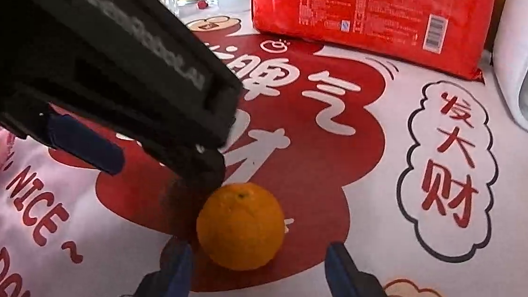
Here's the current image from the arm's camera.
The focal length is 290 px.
Question: Give me the width of the orange at (241,224), please. Give it in inches. Leave out the unit.
Answer: 1.5

Question: Let me know the depth of the orange at (241,224). Give it in inches. Leave out the unit.
Answer: 4.5

